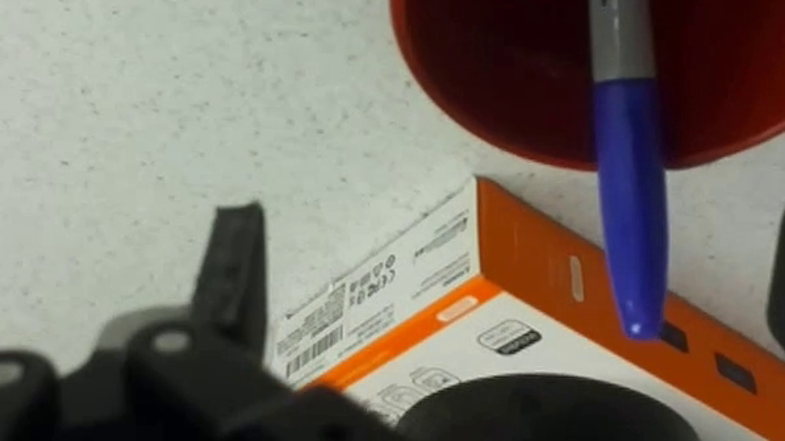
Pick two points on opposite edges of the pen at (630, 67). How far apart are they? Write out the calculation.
Actual size: about 1.2 cm
Edges: (592, 71), (654, 66)
Apparent size = sqrt((654 - 592)^2 + (71 - 66)^2) = 62 px
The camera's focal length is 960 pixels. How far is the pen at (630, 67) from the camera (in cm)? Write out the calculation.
Depth = focal length * actual size / apparent size = 960 * 1.2 / 62 = 18.6 cm
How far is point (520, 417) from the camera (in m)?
0.334
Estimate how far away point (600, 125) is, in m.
0.192
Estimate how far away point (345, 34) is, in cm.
30.0
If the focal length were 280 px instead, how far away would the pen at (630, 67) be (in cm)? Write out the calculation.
Depth = focal length * actual size / apparent size = 280 * 1.2 / 62 = 5.4 cm
